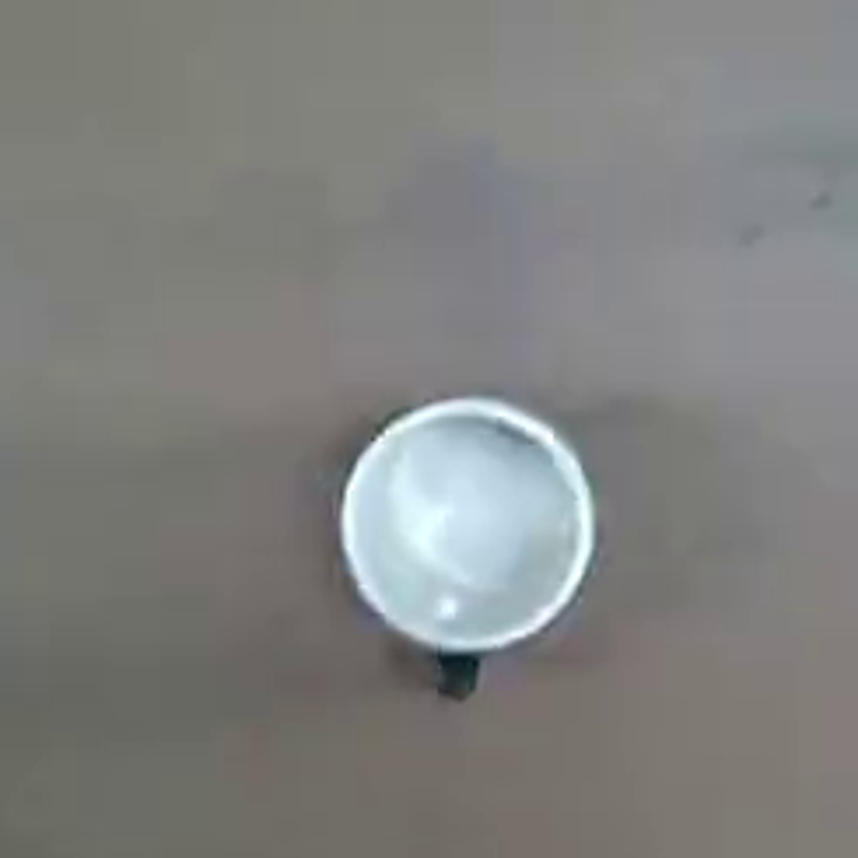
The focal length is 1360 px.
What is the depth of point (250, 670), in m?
0.617
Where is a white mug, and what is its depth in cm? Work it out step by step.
Location: (471, 520)
Opposite edges: (373, 607), (566, 439)
Size in pixels = sqrt((566 - 373)^2 + (607 - 439)^2) = 256 px
Actual size ≈ 10.0 cm
Depth = focal length * actual size / size in pixels = 1360 * 10.0 / 256 = 53.1 cm
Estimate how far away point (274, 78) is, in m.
0.576
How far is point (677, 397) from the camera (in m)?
0.594
